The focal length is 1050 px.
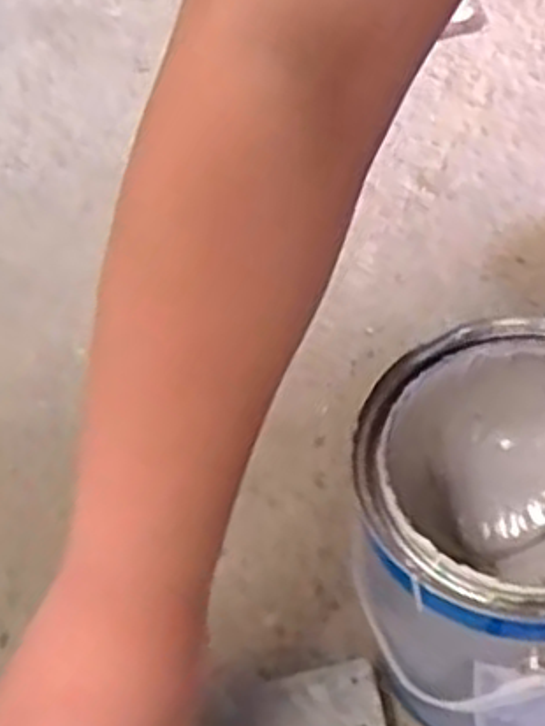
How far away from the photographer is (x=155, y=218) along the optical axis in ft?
1.279

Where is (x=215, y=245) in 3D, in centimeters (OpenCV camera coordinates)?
(-2.1, -4.4, 39.0)

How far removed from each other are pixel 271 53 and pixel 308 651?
0.347m

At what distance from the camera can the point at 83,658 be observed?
1.443 ft

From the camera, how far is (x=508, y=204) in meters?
0.780

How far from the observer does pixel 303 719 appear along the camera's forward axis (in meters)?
0.542

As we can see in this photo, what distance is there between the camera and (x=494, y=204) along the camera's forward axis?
30.78 inches

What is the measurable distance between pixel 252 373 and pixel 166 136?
4.00 inches

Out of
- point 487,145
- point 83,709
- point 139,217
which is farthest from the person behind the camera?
point 487,145

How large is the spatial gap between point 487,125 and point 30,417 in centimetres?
42.0

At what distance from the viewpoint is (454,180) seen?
2.598ft

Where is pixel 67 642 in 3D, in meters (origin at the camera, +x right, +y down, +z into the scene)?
(-0.080, 0.109, 0.447)

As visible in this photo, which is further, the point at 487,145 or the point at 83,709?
the point at 487,145

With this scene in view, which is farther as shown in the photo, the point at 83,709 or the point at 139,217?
the point at 83,709

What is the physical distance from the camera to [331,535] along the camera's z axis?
626 millimetres

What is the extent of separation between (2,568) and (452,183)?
41.3 centimetres

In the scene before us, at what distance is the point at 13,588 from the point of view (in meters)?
0.630

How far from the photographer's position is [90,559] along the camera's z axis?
44.0 centimetres

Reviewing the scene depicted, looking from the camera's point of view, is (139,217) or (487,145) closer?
(139,217)

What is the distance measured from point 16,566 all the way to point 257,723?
0.178 metres

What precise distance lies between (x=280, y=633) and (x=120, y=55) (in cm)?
61.9

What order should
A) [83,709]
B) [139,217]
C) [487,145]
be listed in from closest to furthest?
[139,217], [83,709], [487,145]

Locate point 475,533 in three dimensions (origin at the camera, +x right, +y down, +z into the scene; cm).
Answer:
(10.7, 8.8, 55.6)
